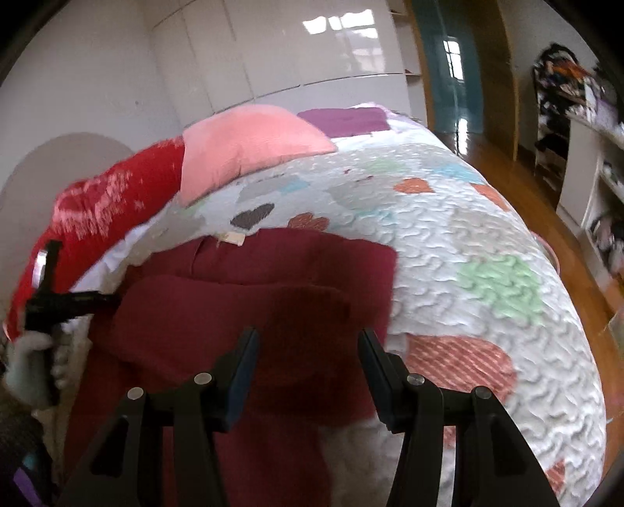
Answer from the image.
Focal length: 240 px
1. Along the viewing direction, how far away is the surface at (163, 110)?
About 1589 millimeters
2. Is the gap between the camera and the surface at (475, 285) smaller than 290 millimeters? True or false?
True
3. Does the surface at (220, 204) lie beyond 1000 millimeters of the camera? True or false?
False
